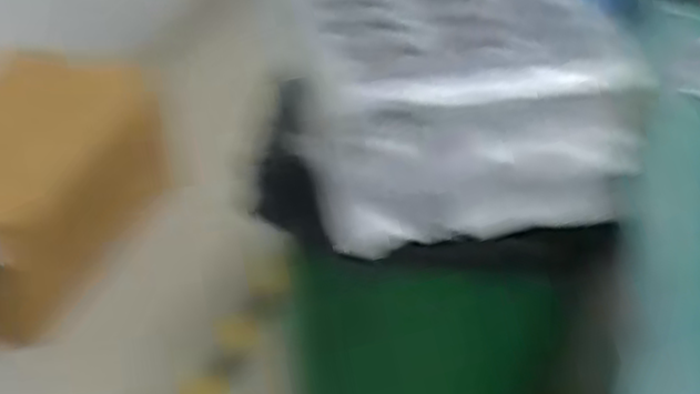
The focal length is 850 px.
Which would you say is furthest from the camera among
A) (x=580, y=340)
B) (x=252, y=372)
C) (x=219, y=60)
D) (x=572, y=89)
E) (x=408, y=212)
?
(x=219, y=60)

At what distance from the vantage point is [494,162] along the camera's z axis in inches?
31.68

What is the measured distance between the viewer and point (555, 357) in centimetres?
120.1

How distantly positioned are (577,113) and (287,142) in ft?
1.147

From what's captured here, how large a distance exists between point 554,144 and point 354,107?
0.631ft

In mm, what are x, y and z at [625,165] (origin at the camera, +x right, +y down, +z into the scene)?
(260, -30, 775)

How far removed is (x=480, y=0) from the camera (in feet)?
3.010

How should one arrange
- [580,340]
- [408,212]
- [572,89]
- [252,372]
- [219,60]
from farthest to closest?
[219,60] → [252,372] → [580,340] → [408,212] → [572,89]

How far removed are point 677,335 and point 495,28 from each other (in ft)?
1.461

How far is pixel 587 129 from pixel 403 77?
0.590 ft

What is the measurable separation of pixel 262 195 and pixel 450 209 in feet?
0.913

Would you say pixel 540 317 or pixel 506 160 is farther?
pixel 540 317

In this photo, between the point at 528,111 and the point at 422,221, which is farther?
the point at 422,221

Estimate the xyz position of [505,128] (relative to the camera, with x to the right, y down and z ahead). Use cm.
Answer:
(14.7, -6.5, 78.5)

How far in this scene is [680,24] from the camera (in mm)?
955

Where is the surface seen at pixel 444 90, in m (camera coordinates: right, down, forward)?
(0.088, -0.098, 0.773)

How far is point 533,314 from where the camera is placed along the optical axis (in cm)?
118.9

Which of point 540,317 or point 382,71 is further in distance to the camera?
point 540,317

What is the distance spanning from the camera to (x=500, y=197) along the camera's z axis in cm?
81.9

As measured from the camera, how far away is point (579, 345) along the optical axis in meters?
1.187

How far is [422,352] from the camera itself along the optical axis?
4.105 feet

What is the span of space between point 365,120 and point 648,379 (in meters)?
0.379

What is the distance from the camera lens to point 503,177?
811 millimetres
